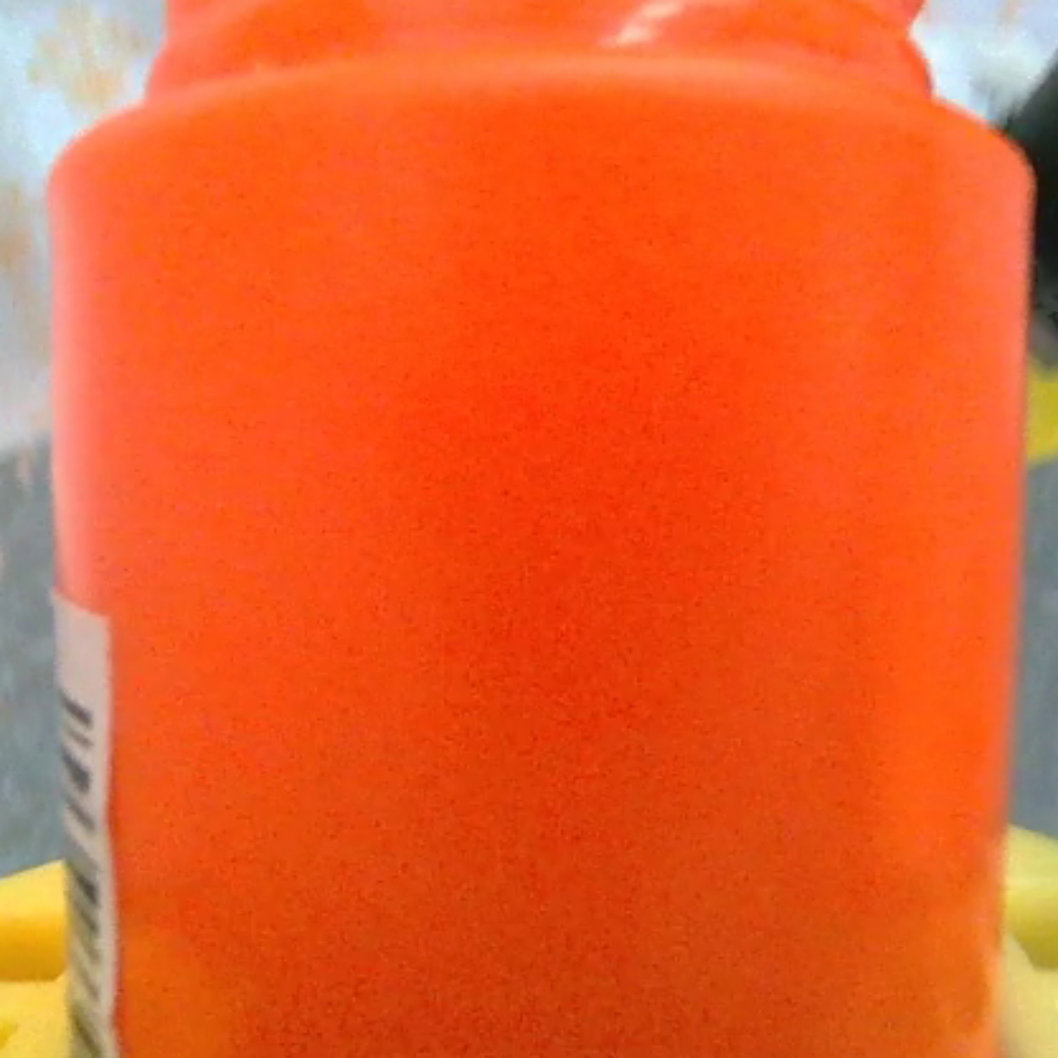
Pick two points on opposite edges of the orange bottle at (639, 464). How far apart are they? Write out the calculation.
Real span ~ 5.3 cm
Endpoints: (57, 464), (1021, 464)
Apparent span = 1021 - 57 = 964 px
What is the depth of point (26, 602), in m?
0.430
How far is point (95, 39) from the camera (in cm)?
49.4
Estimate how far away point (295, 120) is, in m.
0.044
